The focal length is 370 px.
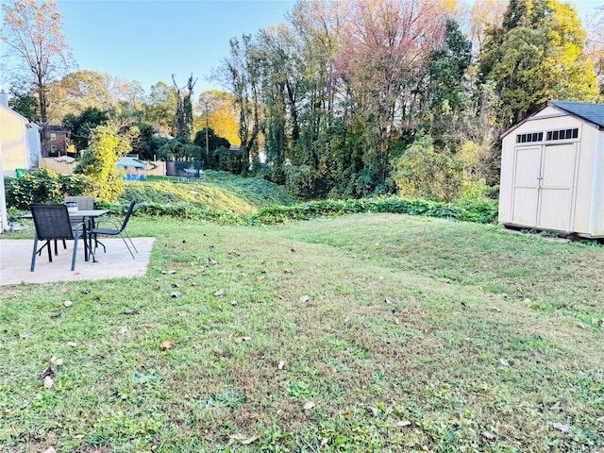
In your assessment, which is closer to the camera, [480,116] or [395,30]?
[480,116]

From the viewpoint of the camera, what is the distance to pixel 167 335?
8.54 feet

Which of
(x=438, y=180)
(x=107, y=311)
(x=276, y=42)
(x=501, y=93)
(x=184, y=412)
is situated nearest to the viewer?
(x=184, y=412)

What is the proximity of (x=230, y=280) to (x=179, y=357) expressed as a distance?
1.63 meters

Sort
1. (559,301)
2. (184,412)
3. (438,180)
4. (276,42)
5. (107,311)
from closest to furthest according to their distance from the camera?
(184,412), (107,311), (559,301), (438,180), (276,42)

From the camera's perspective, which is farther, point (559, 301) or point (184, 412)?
point (559, 301)

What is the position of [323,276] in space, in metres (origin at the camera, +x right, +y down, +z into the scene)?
(0.25, 0.58, 4.28)

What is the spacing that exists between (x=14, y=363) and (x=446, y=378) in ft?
8.42

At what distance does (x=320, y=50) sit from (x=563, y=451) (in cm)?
2326

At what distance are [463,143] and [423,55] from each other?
22.2 feet

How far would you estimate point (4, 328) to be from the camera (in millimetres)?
2613

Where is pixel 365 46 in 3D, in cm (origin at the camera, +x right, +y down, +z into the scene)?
(305, -860, 1762)

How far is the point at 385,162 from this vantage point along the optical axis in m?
19.1

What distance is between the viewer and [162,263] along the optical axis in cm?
455

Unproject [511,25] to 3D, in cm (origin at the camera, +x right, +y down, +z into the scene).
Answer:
(927, -886, 1627)

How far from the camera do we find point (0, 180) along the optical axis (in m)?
6.56

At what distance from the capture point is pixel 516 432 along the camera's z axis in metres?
1.79

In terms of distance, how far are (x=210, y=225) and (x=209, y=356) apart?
6922 mm

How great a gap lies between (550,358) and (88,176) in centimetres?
1108

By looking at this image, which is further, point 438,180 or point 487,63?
point 487,63

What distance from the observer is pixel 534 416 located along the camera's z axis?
6.23 feet

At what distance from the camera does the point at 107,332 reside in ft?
8.60

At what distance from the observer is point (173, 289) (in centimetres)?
358
